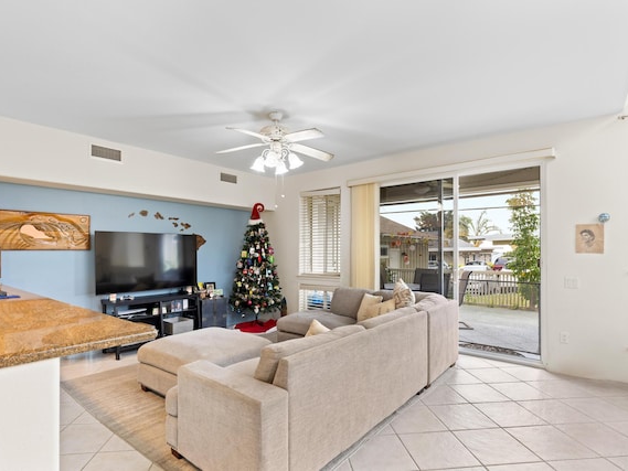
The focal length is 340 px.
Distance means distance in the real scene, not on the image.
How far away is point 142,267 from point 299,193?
2.74 metres

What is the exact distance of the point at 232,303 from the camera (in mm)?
5829

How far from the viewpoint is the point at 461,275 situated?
172 inches

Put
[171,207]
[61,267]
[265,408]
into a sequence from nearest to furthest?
[265,408], [61,267], [171,207]

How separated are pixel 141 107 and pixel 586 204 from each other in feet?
14.8

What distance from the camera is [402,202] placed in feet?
16.3

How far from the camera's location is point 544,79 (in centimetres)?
269

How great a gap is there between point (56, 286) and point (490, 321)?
537cm

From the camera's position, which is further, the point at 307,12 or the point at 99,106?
the point at 99,106

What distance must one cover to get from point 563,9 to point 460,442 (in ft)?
9.07

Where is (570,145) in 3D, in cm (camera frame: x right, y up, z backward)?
(271, 96, -360)

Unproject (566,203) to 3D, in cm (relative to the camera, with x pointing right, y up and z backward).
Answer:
(268, 34, -362)

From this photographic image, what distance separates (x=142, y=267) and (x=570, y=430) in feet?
15.8

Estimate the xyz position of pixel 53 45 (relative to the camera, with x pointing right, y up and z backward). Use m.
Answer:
(-1.70, 1.24, -2.22)

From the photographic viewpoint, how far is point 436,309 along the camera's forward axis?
3393 mm

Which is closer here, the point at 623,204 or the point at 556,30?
the point at 556,30

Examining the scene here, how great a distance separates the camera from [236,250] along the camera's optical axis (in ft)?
20.0

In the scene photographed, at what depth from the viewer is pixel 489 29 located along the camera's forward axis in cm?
205

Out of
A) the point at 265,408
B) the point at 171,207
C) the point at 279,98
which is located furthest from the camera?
the point at 171,207

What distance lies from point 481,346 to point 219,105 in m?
4.17

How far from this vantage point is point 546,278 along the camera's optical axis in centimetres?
375

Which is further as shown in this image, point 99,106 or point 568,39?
point 99,106

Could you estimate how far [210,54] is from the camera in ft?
7.58
